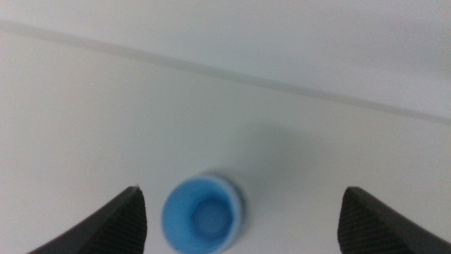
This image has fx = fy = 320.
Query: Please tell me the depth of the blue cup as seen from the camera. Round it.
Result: Approx. 36 centimetres
